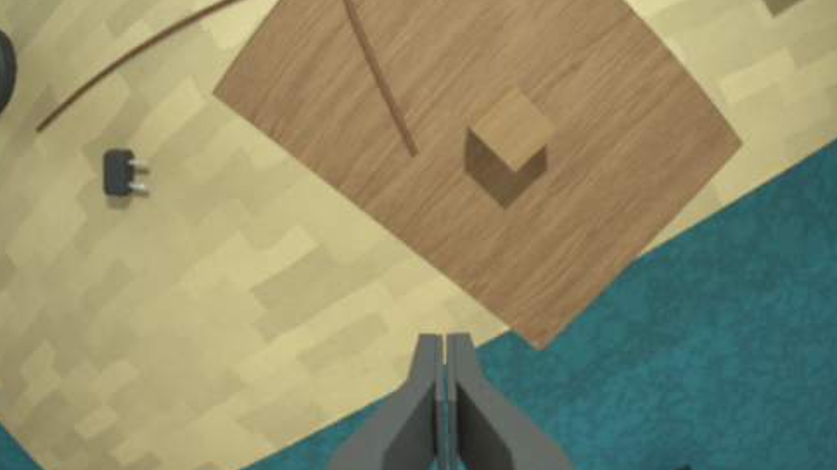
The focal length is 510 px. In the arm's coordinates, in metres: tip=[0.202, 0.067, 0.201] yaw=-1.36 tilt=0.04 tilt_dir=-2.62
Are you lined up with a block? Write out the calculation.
Block: pixel (512, 127)
Where the gripper would land: (436, 176)
Error right in the picture ≈ 0.050 m
Error up in the picture ≈ 0.042 m
Picture right, in the arm's axes = (cos(yaw), sin(yaw)) = (cos(-1.36), sin(-1.36)) = (0.209, -0.978)
Picture up, in the arm's axes = (-sin(yaw), cos(yaw)) = (0.978, 0.209)
Move = error right · picture right + error up · picture up = 0.050 · (0.209, -0.978) + 0.042 · (0.978, 0.209) = (0.052, -0.040) m
New position = tip + move = (0.202, 0.067) + (0.052, -0.040) = (0.254, 0.027) m
Distance to move = √(0.052² + (-0.040)²) = 0.066 m
Lined up (within 0.02 m)? 0.066 ≥ 0.02, so no
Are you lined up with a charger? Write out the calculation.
Charger: pixel (120, 171)
Where the gripper would land: (436, 176)
Error right in the picture ≈ -0.254 m
Error up in the picture ≈ 0.028 m
Picture right, in the arm's axes = (cos(yaw), sin(yaw)) = (cos(-1.36), sin(-1.36)) = (0.209, -0.978)
Picture up, in the arm's axes = (-sin(yaw), cos(yaw)) = (0.978, 0.209)
Move = error right · picture right + error up · picture up = -0.254 · (0.209, -0.978) + 0.028 · (0.978, 0.209) = (-0.026, 0.254) m
New position = tip + move = (0.202, 0.067) + (-0.026, 0.254) = (0.176, 0.321) m
Distance to move = √((-0.026)² + 0.254²) = 0.255 m
Lined up (within 0.02 m)? 0.255 ≥ 0.02, so no
